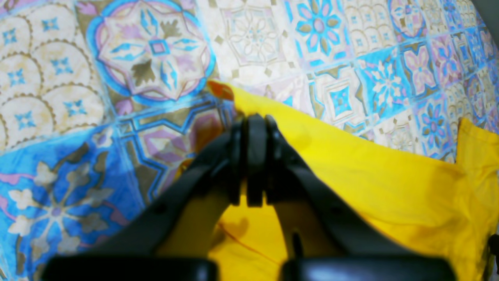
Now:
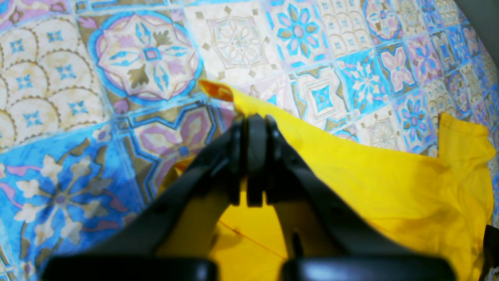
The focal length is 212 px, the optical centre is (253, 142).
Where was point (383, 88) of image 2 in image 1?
[404, 91]
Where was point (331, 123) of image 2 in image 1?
[348, 128]
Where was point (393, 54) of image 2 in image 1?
[416, 53]
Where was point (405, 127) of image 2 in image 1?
[424, 133]
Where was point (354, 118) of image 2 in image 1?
[373, 122]
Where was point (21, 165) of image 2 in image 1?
[13, 173]
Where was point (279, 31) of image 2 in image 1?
[298, 24]
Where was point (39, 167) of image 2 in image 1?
[32, 175]
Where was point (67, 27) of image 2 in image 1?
[64, 14]
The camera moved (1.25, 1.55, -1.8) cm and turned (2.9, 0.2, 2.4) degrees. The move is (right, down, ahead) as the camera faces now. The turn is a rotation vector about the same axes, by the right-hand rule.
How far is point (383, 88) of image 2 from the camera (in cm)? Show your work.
Same point in image 1: (404, 91)
Lens distortion: small
Without the rotation = (404, 91) rotated by (-2.9, -0.2, -2.4) degrees = (399, 96)
Parallax in x = 399 - 383 = 16 px
Pixels from centre = 399 - 253 = 146 px
Depth = (focal length · move right - pixels from centre · move ahead) / parallax = (212 · 1.25 - 146 · (-1.8)) / 16 = (265 - (-262.8)) / 16 = 527.8 / 16 = 33.0 cm
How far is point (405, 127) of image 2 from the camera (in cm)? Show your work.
Same point in image 1: (424, 133)
Lens distortion: small
Without the rotation = (424, 133) rotated by (-2.9, -0.2, -2.4) degrees = (422, 137)
Parallax in x = 422 - 405 = 17 px
Pixels from centre = 422 - 253 = 169 px
Depth = (focal length · move right - pixels from centre · move ahead) / parallax = (212 · 1.25 - 169 · (-1.8)) / 17 = (265 - (-304.2)) / 17 = 569.2 / 17 = 33.5 cm
